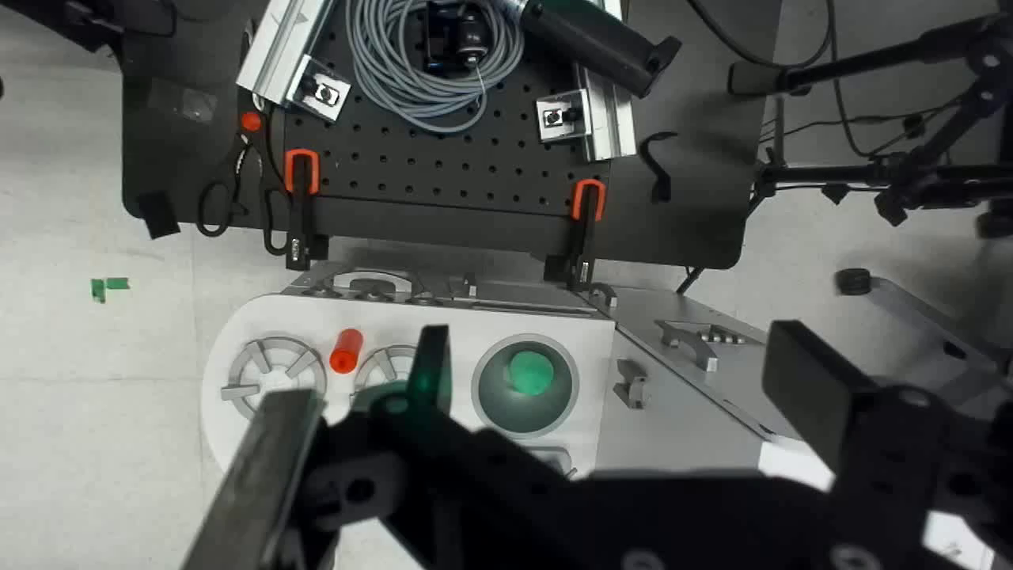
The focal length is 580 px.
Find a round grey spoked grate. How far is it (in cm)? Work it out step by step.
Position in the image: (275, 365)
Edges: (221, 390), (318, 357)
Apparent size = sqrt((318 - 221)^2 + (390 - 357)^2) = 102 px
Physical size ≈ 14.2 cm
Depth = focal length * physical size / apparent size = 580 * 14.2 / 102 = 80.7 cm
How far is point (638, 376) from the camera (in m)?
0.718
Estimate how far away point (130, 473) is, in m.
1.267
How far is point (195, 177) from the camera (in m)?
0.535
